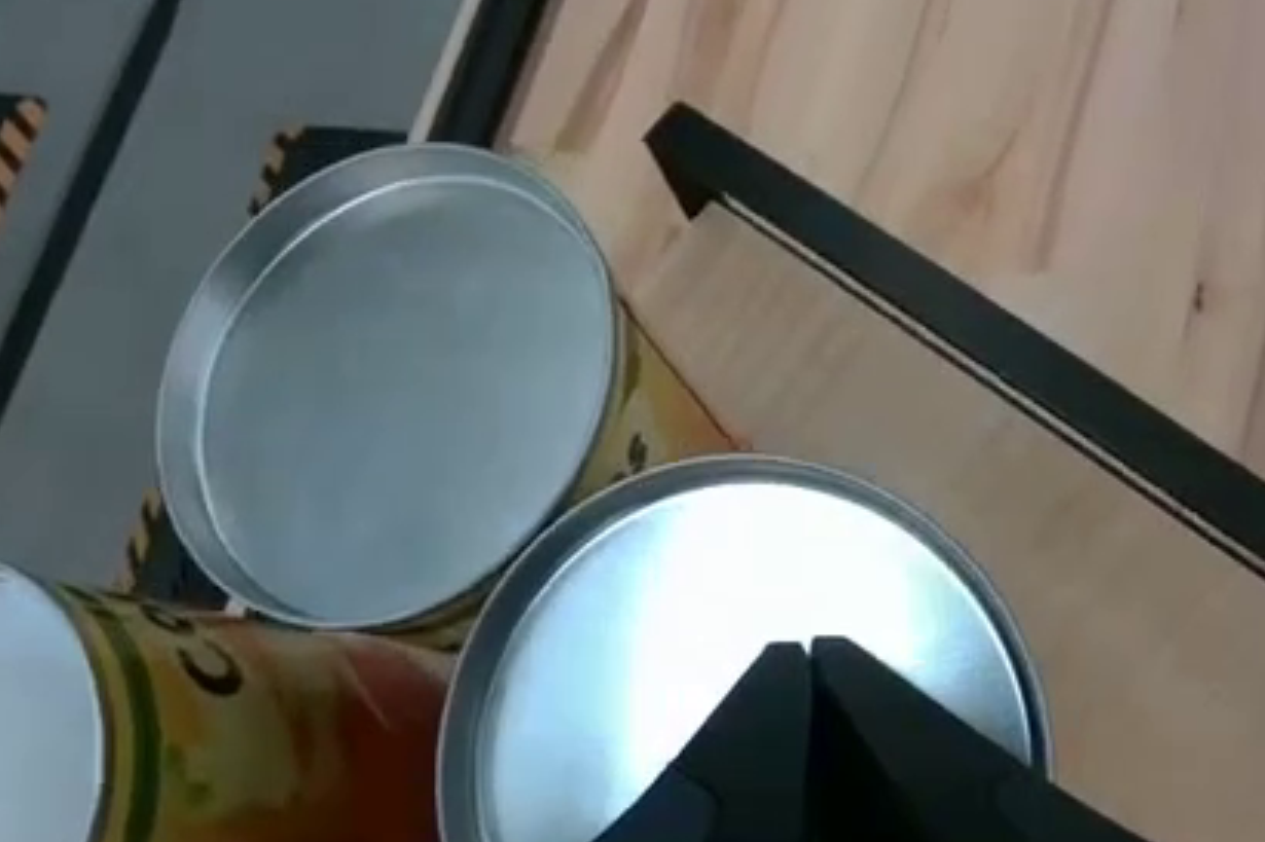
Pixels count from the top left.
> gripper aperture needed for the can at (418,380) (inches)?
2.6
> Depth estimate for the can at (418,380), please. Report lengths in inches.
5.1
